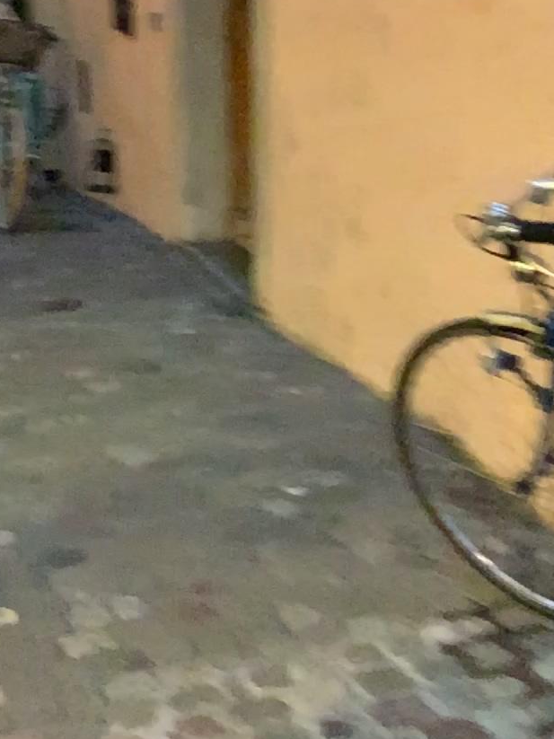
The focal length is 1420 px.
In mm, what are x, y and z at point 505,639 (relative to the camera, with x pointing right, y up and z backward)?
(434, -514, -2795)

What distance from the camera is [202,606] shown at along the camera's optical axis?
2.96 metres

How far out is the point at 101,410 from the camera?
4.19 meters

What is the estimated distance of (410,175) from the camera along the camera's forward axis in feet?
12.9

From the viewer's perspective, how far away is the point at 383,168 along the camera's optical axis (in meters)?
4.11

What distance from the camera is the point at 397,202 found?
4033 mm

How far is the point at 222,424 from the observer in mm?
4021

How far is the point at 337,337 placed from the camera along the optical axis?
465 centimetres

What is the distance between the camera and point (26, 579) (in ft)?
10.2

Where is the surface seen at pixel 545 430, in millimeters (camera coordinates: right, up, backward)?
(515, -116, -2783)

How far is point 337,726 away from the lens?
2.52 metres
